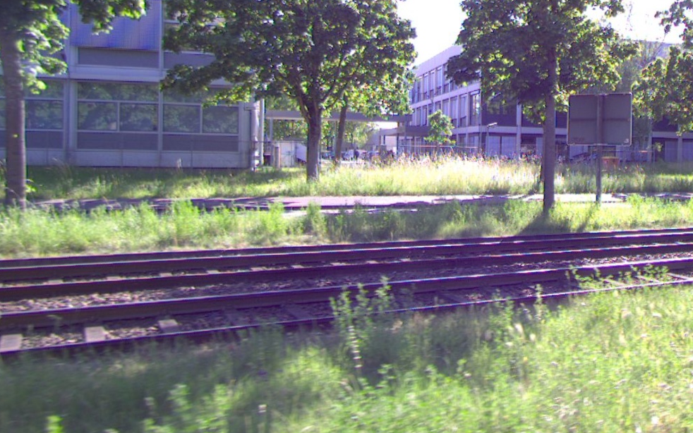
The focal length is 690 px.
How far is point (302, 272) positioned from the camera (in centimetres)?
1015

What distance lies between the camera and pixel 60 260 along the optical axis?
10591mm

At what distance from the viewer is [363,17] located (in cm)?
2526

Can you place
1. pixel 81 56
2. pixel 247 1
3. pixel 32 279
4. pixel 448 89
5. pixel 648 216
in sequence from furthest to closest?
pixel 448 89
pixel 81 56
pixel 247 1
pixel 648 216
pixel 32 279

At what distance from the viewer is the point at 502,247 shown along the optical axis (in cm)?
1291

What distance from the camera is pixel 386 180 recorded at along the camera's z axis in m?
28.4

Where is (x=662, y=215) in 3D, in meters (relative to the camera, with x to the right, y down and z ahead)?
(7.94, 0.02, 16.53)

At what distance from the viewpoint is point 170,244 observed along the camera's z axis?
11996 millimetres

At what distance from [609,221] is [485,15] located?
5475 millimetres

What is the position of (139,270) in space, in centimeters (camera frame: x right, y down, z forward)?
(-286, 72, 1069)

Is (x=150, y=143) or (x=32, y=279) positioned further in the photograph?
(x=150, y=143)

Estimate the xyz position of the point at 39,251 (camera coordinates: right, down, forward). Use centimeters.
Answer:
(-438, 46, 1126)

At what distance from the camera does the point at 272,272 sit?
9991 mm

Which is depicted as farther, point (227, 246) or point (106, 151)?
point (106, 151)

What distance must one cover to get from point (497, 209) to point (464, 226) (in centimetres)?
205

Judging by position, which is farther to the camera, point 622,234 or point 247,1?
point 247,1

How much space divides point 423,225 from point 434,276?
4926 mm

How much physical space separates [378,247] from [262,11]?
47.2 feet

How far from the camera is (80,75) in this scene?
37.1 meters

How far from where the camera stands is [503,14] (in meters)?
15.0

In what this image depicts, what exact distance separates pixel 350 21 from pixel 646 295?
1960 centimetres

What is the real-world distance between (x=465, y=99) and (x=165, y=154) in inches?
1491

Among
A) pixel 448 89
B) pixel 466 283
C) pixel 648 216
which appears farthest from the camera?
pixel 448 89
